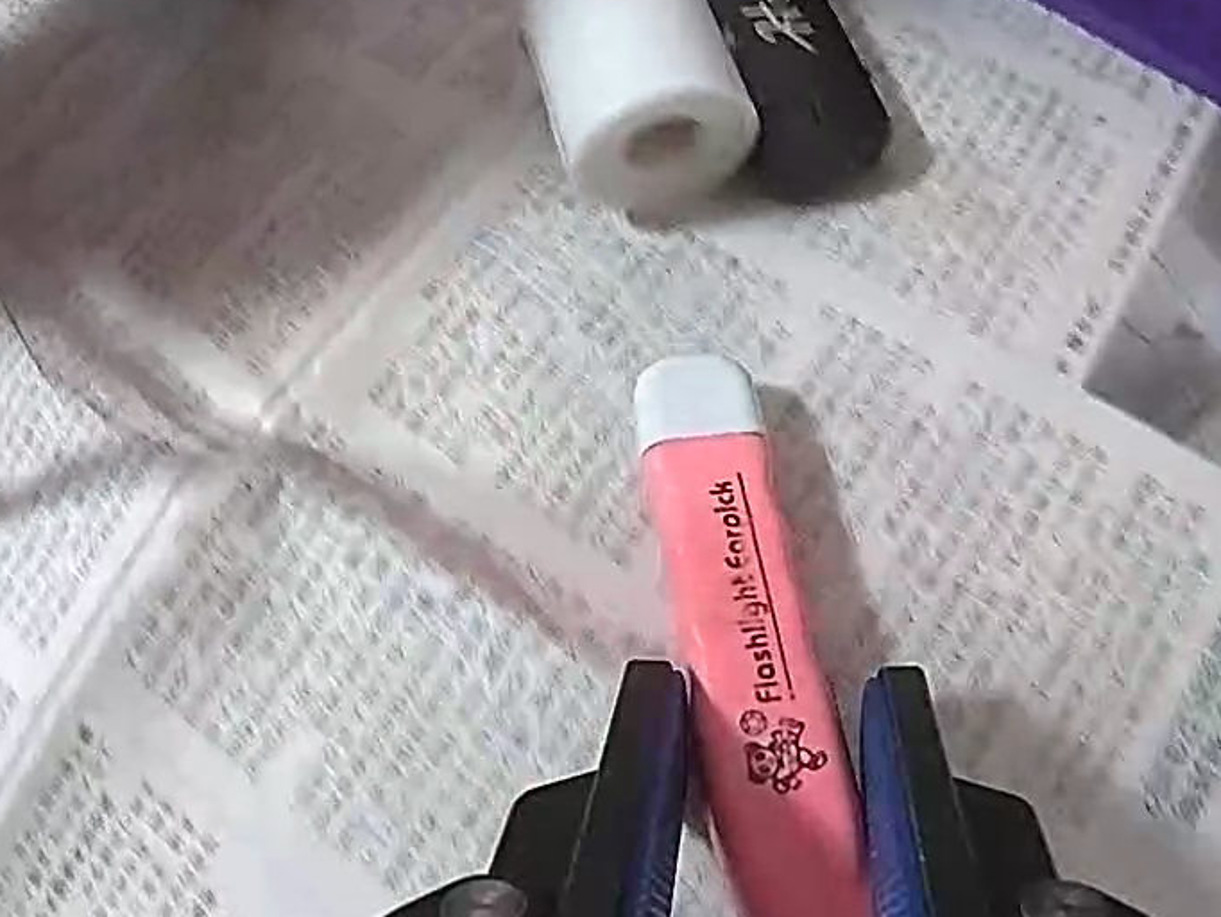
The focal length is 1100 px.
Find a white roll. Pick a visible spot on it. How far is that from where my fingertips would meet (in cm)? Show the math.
Where the fingertips would meet: at (785, 722), depth ≈ 12.9 cm
White roll: at (638, 70), depth ≈ 14.3 cm
Ahead = object depth − fingertip depth = 14.3 − 12.9 = 1.4 cm
Right of the fingertips ≈ -2.0 cm
Down from the fingertips ≈ -8.4 cm
Distance = √(ahead² + right² + down²) = √(1.4² + (-2.0)² + (-8.4)²) = 8.7 cm
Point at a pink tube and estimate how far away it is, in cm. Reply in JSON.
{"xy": [754, 634], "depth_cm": 12.1}
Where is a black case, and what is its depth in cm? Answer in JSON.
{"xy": [772, 8], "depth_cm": 16.7}
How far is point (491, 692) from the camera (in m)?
0.134
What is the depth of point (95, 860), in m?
0.123
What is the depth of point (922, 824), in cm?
8.7
